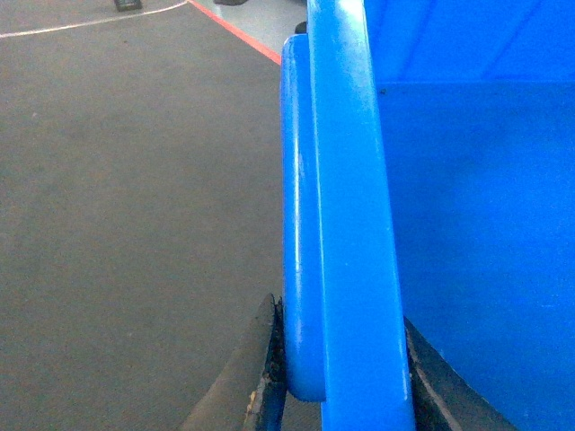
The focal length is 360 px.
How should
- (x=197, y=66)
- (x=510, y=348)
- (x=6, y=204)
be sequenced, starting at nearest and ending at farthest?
1. (x=510, y=348)
2. (x=6, y=204)
3. (x=197, y=66)

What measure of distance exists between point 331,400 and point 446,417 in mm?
20

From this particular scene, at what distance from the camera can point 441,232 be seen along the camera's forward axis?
243mm

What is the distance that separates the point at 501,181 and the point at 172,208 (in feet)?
1.283

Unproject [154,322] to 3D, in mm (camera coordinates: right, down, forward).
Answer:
(-140, 98, 358)

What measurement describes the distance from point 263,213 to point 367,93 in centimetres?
40.4

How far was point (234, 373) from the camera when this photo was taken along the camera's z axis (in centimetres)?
7.1

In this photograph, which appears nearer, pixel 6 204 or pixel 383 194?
pixel 383 194

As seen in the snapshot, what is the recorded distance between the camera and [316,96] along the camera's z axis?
8.2 cm

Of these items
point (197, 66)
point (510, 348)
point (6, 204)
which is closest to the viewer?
point (510, 348)

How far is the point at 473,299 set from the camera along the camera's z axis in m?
0.225

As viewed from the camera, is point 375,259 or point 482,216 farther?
point 482,216

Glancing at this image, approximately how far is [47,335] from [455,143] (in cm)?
39.8

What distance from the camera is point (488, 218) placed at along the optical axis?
0.246m

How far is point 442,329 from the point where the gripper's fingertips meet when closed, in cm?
15.0

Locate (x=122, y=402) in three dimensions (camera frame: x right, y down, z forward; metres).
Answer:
(-0.145, 0.150, 0.302)

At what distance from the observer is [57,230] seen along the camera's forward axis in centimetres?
45.9

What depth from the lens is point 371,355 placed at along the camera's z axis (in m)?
0.067

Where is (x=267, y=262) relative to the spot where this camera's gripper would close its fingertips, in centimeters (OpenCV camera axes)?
(-4.2, 2.2, 31.9)

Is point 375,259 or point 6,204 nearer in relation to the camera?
point 375,259

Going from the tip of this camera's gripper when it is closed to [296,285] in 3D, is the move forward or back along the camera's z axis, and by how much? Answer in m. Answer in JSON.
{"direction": "back", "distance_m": 0.024}

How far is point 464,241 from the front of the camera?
24.0cm

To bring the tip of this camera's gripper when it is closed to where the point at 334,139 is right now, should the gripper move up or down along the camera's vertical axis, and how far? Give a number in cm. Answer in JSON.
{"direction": "up", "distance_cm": 4.1}

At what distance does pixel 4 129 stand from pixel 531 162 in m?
0.805

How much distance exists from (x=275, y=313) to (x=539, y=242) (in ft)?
0.728

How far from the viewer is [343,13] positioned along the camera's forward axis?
92mm

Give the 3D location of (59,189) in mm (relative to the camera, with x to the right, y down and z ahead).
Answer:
(-345, -51, 527)
